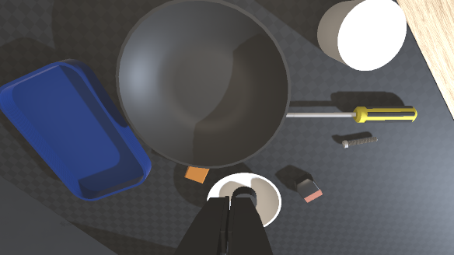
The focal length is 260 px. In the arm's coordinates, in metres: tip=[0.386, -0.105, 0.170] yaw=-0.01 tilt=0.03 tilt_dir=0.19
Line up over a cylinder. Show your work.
Cylinder: pixel (362, 33)
Going straight down, the gripper lands at: (237, 108)
Gap right in the picture ~ 0.104 m
Gap up in the picture ~ 0.087 m
Picture right, in the arm's axes = (cos(yaw), sin(yaw)) = (cos(-0.01), sin(-0.01)) = (1.000, -0.010)
Picture up, in the arm's axes = (-sin(yaw), cos(yaw)) = (0.010, 1.000)
Move = gap right * picture right + gap up * picture up = 0.104 * (1.000, -0.010) + 0.087 * (0.010, 1.000) = (0.105, 0.086) m
Goal = tip + move = (0.386, -0.105) + (0.105, 0.086) = (0.491, -0.019) m
Length of the move = sqrt(0.105**2 + 0.086**2) = 0.136 m
Lined up to begin with (within 0.02 m)? 0.136 >= 0.02, so no
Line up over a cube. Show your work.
Cube: pixel (196, 173)
Going straight down, the gripper lands at: (237, 108)
Gap right in the picture ~ -0.050 m
Gap up in the picture ~ -0.078 m
Picture right, in the arm's axes = (cos(yaw), sin(yaw)) = (cos(-0.01), sin(-0.01)) = (1.000, -0.010)
Picture up, in the arm's axes = (-sin(yaw), cos(yaw)) = (0.010, 1.000)
Move = gap right * picture right + gap up * picture up = -0.050 * (1.000, -0.010) + (-0.078) * (0.010, 1.000) = (-0.051, -0.077) m
Goal = tip + move = (0.386, -0.105) + (-0.051, -0.077) = (0.335, -0.182) m
Length of the move = sqrt((-0.051)**2 + (-0.077)**2) = 0.092 m
Lined up to begin with (within 0.02 m)? 0.092 >= 0.02, so no
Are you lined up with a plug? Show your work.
Plug: pixel (307, 187)
Going straight down, the gripper lands at: (237, 108)
Gap right in the picture ~ 0.091 m
Gap up in the picture ~ -0.103 m
Picture right, in the arm's axes = (cos(yaw), sin(yaw)) = (cos(-0.01), sin(-0.01)) = (1.000, -0.010)
Picture up, in the arm's axes = (-sin(yaw), cos(yaw)) = (0.010, 1.000)
Move = gap right * picture right + gap up * picture up = 0.091 * (1.000, -0.010) + (-0.103) * (0.010, 1.000) = (0.090, -0.104) m
Goal = tip + move = (0.386, -0.105) + (0.090, -0.104) = (0.476, -0.209) m
Length of the move = sqrt(0.090**2 + (-0.104)**2) = 0.138 m
Lined up (within 0.02 m)? 0.138 >= 0.02, so no
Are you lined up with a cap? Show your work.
Cap: pixel (246, 193)
Going straight down, the gripper lands at: (237, 108)
Gap right in the picture ~ 0.011 m
Gap up in the picture ~ -0.111 m
Picture right, in the arm's axes = (cos(yaw), sin(yaw)) = (cos(-0.01), sin(-0.01)) = (1.000, -0.010)
Picture up, in the arm's axes = (-sin(yaw), cos(yaw)) = (0.010, 1.000)
Move = gap right * picture right + gap up * picture up = 0.011 * (1.000, -0.010) + (-0.111) * (0.010, 1.000) = (0.010, -0.111) m
Goal = tip + move = (0.386, -0.105) + (0.010, -0.111) = (0.396, -0.216) m
Length of the move = sqrt(0.010**2 + (-0.111)**2) = 0.111 m
Lined up (within 0.02 m)? 0.111 >= 0.02, so no
